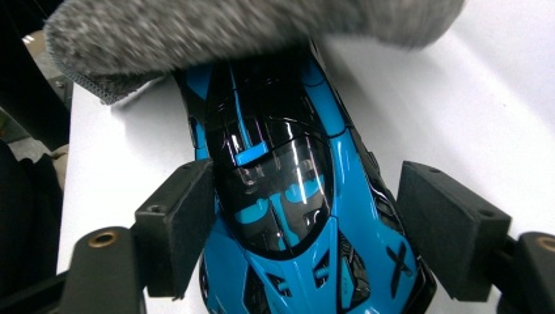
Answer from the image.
What's the spatial distance between the car at x=282, y=196 and the spot at pixel x=330, y=136, in cm? 2.4 cm
What's the spatial distance between the spot at pixel x=223, y=195 and the cloth at x=229, y=30, in cm? 5.1 cm
What's the spatial distance between the spot at pixel x=79, y=172 and the spot at pixel x=377, y=211, in cm? 15.2 cm
